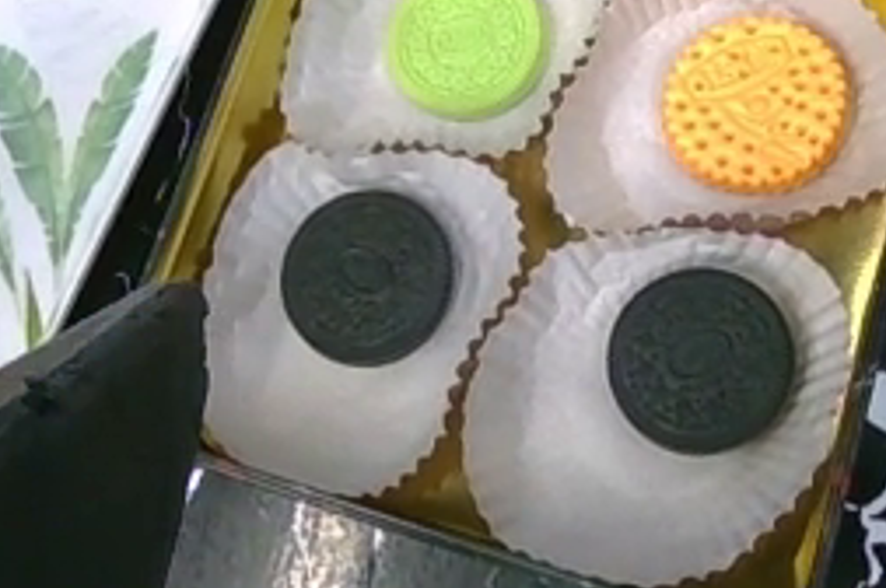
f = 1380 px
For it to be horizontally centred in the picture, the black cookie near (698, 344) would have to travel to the left.
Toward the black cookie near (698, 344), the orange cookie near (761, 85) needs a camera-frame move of 1.8 cm left, 6.4 cm down and 1.9 cm back.
